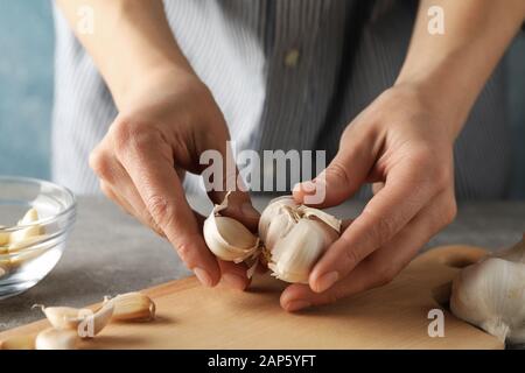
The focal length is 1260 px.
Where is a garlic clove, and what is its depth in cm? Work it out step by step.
Location: (78, 318)
Opposite edges: (34, 305), (110, 319)
Size in pixels = sqrt((110 - 34)**2 + (319 - 305)**2) = 77 px
True size ~ 4.5 cm
Distance from the camera = focal length * true size / size in pixels = 1260 * 4.5 / 77 = 73.6 cm
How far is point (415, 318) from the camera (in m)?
0.78
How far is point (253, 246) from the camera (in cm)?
77.2
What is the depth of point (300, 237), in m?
0.75
